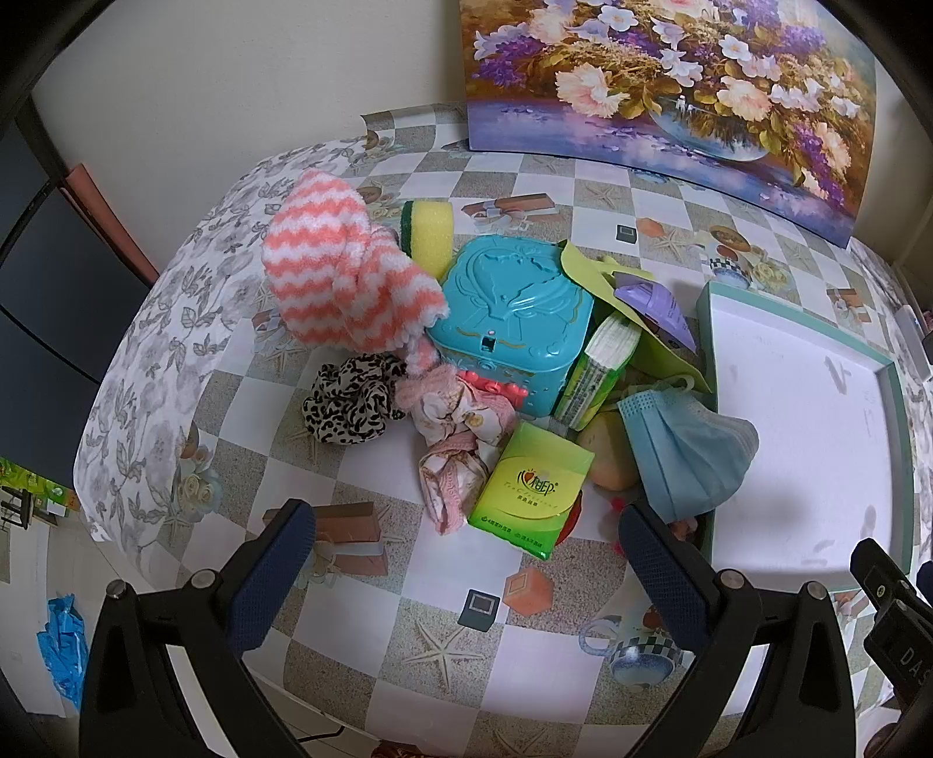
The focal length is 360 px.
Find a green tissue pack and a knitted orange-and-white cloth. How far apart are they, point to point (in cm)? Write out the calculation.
Green tissue pack: at (526, 501), depth ≈ 17.6 cm
Knitted orange-and-white cloth: at (342, 280), depth ≈ 17.1 cm
Gap across the image ≈ 14.8 cm
Depth gap = 17.6 - 17.1 = 0.5 cm
Straight-line distance = sqrt(gap across the image^2 + depth gap^2) = sqrt(14.8^2 + 0.5^2) = 14.8 cm
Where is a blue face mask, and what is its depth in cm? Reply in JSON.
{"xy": [694, 453], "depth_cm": 16.4}
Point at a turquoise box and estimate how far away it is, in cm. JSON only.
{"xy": [516, 325], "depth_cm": 16.6}
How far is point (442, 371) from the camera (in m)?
0.201
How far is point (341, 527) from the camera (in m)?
0.220
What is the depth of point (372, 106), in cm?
43.1
